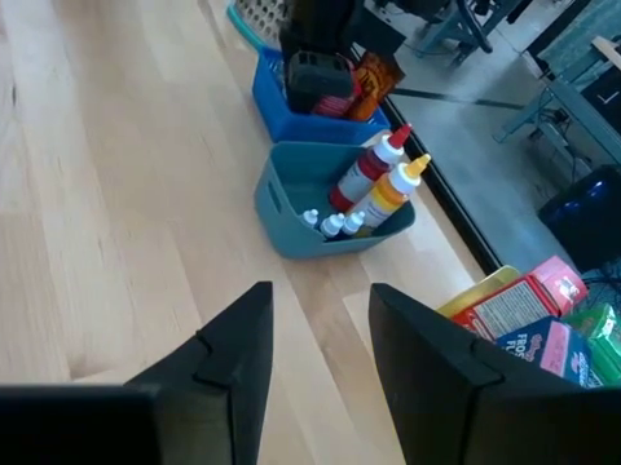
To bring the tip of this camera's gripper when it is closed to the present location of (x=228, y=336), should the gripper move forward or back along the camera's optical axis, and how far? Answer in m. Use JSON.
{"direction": "back", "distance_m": 0.037}

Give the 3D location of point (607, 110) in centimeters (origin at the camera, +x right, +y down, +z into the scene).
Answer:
(182.0, -75.2, 266.7)

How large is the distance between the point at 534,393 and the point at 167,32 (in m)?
0.558

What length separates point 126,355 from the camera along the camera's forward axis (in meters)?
0.278

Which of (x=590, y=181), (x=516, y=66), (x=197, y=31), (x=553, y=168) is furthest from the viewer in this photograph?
(x=516, y=66)

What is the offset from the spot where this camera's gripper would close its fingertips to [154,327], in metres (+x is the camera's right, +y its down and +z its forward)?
(-0.118, 0.051, 0.189)

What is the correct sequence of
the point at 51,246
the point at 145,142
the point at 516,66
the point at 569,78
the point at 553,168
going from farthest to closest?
the point at 516,66, the point at 553,168, the point at 569,78, the point at 145,142, the point at 51,246

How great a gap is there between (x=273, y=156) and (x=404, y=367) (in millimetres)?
324

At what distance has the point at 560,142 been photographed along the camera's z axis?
10.082 feet

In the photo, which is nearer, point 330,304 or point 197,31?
point 330,304

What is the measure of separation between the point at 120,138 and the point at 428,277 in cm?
35.6

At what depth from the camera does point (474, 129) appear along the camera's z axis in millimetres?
3074

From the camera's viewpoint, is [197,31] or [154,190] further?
[197,31]

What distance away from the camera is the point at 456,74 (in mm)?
3539

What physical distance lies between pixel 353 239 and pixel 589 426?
1.171 ft

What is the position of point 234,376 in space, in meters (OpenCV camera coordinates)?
(-0.011, 0.021, 0.060)

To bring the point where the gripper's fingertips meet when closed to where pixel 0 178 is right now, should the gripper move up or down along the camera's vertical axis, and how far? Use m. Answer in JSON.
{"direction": "up", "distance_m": 0.058}

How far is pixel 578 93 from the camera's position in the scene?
2.772m

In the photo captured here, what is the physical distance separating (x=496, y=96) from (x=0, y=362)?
4.113m

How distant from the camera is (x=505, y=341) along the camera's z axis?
1.181 feet

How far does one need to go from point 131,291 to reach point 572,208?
2915 millimetres

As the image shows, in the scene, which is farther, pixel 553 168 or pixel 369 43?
pixel 553 168

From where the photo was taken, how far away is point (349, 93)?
1.228 feet

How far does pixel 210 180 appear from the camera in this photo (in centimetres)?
40.4

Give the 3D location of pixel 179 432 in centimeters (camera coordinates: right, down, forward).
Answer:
(-1.2, 1.8, 3.8)

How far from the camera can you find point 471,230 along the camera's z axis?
1.849 ft

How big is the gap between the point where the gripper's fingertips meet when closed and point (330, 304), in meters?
0.288
